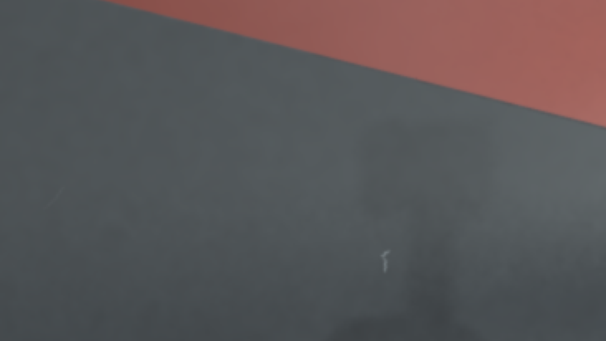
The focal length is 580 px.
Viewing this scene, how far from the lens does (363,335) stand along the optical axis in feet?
0.785

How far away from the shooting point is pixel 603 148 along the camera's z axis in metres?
0.232

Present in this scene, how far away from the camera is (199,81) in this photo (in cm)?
27.9

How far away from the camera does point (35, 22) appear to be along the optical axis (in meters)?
0.304

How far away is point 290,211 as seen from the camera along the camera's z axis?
0.843ft

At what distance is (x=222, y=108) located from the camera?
27.4cm

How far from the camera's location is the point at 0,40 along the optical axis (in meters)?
0.307
